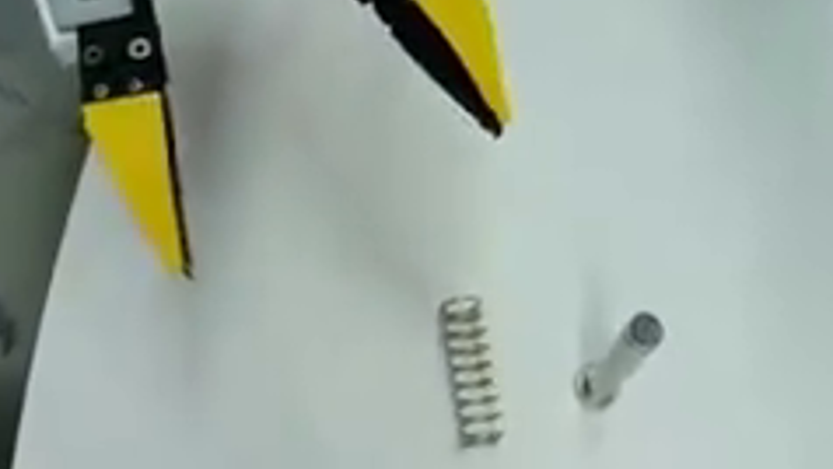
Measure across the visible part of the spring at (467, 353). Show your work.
Physical span ≈ 5.3 cm
Opposite edges: (459, 300), (483, 445)
Apparent span = √((483 − 459)² + (445 − 300)²) = 147 px
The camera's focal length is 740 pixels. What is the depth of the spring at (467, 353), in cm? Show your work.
Distance = focal length × physical span / apparent span = 740 × 5.3 / 147 = 26.7 cm
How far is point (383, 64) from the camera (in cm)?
31.7
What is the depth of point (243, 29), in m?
0.325
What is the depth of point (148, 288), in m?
0.274
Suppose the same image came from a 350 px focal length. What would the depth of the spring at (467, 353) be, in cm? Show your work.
Distance = focal length × physical span / apparent span = 350 × 5.3 / 147 = 12.6 cm
